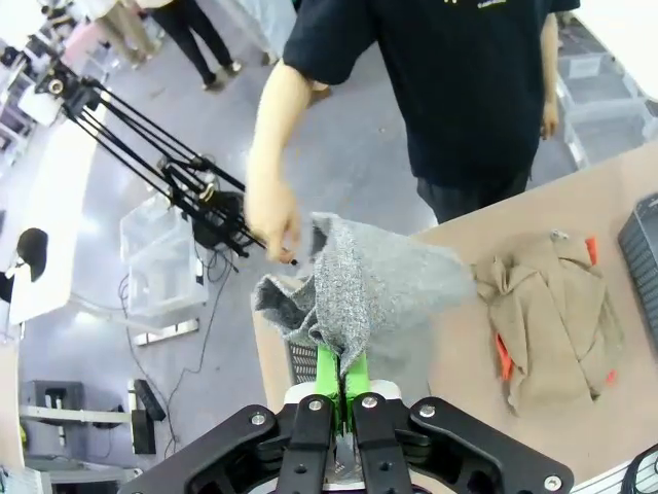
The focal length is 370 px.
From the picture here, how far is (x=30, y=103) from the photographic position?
2.924 meters

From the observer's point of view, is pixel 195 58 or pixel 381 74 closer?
pixel 381 74

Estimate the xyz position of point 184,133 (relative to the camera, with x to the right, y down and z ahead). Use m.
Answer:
(-1.102, -0.878, 2.602)

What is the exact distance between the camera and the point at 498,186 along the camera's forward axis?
843 mm

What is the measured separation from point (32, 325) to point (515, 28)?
4065 millimetres

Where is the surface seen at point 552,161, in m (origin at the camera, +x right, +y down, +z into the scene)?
(1.084, -0.425, 1.551)

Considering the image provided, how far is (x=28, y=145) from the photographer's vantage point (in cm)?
365.3

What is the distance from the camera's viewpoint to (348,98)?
209.8cm

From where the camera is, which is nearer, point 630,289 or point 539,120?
point 630,289

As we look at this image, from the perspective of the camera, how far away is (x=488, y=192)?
866 mm

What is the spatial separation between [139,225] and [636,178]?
2.612 metres

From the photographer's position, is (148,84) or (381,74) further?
(148,84)

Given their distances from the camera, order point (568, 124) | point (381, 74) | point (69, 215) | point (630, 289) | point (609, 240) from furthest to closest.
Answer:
1. point (381, 74)
2. point (568, 124)
3. point (69, 215)
4. point (609, 240)
5. point (630, 289)

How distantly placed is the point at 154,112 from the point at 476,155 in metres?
3.033

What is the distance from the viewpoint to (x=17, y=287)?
1.342 meters

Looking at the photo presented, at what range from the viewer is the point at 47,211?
4.686 ft

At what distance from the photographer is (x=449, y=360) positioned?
64.7 centimetres

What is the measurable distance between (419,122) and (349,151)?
1.303 meters

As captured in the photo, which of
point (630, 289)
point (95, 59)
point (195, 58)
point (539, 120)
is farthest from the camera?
point (95, 59)

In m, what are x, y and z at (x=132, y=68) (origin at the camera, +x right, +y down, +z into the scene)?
(-2.273, -2.076, 3.523)

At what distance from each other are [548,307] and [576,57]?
1802 mm

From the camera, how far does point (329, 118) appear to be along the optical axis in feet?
6.863

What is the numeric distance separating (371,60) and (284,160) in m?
0.859
